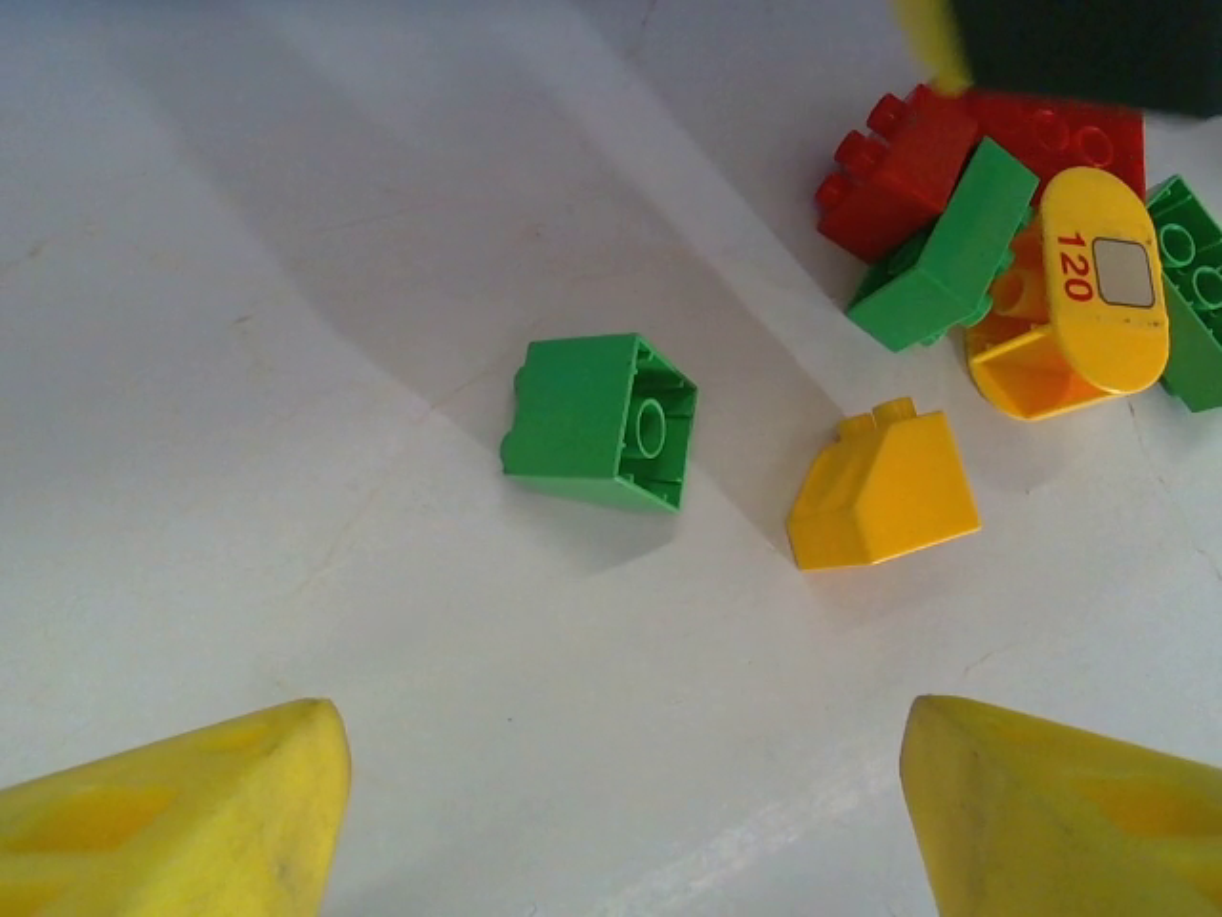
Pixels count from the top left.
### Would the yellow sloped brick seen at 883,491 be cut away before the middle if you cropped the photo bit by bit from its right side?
yes

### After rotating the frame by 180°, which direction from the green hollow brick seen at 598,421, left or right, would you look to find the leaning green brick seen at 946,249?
left

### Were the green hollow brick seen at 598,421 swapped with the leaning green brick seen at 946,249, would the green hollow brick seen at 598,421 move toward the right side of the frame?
yes

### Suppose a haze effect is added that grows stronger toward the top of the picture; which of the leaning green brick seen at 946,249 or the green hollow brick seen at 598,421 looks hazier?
the leaning green brick

